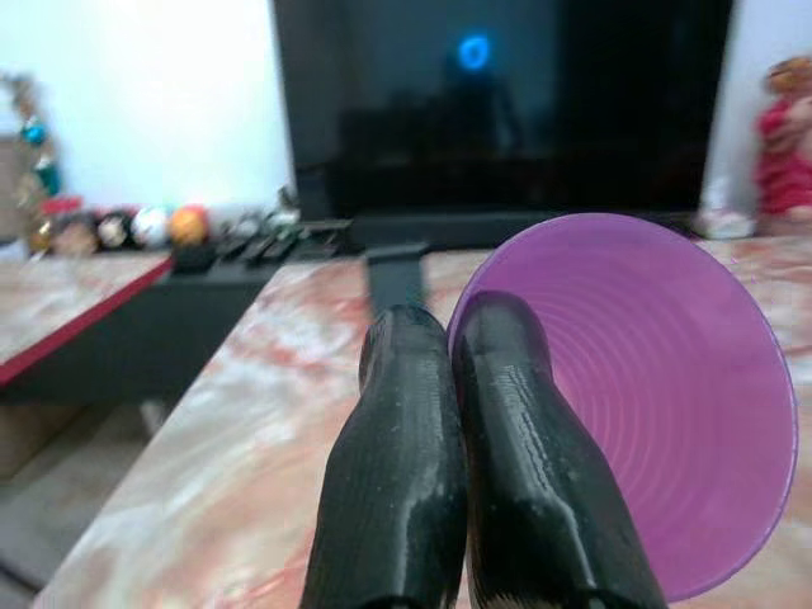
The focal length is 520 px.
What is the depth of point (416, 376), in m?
0.074
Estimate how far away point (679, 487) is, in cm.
11.6
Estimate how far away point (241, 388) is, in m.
0.462
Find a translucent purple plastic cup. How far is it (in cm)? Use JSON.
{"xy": [669, 367], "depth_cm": 12.8}
